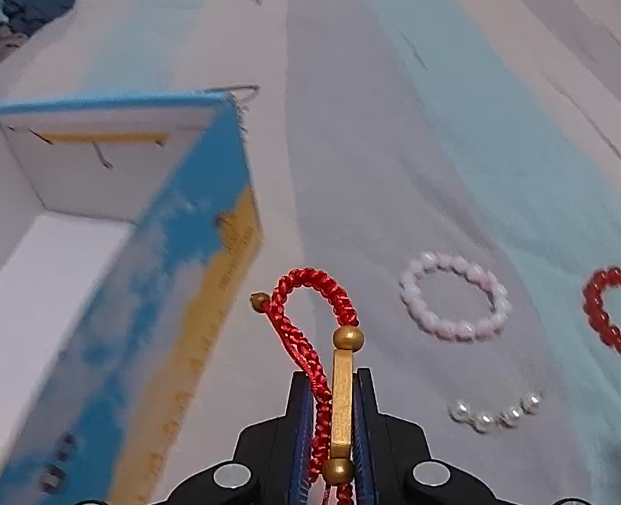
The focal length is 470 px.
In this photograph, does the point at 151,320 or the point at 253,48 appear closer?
the point at 151,320

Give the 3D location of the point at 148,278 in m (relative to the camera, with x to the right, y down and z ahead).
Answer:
(-0.072, 0.011, 0.198)

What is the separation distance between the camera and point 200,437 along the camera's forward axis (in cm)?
24.1

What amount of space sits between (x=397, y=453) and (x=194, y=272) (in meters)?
0.18

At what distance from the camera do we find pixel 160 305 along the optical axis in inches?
8.34

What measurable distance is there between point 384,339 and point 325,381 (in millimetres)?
169

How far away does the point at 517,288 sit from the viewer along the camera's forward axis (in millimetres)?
301

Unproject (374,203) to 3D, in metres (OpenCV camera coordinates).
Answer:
(0.050, -0.039, 0.366)

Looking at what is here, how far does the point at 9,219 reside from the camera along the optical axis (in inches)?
13.67

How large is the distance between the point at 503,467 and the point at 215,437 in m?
0.16

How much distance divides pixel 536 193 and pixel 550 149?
0.09 meters

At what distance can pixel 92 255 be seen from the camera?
1.118 feet

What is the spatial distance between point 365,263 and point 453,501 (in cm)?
25.6

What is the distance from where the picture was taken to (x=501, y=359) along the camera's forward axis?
26.5 cm

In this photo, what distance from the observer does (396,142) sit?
426 millimetres

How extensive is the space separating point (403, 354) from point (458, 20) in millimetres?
608

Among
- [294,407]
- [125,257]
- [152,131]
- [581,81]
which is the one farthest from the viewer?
[581,81]

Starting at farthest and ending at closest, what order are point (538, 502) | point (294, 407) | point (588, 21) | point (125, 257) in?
point (588, 21) → point (538, 502) → point (125, 257) → point (294, 407)

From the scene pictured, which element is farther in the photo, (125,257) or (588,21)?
(588,21)

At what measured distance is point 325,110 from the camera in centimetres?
47.1

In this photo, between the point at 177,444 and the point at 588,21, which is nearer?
the point at 177,444

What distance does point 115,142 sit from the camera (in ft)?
0.97

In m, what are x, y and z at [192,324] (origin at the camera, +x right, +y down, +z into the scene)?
(-0.065, 0.039, 0.249)
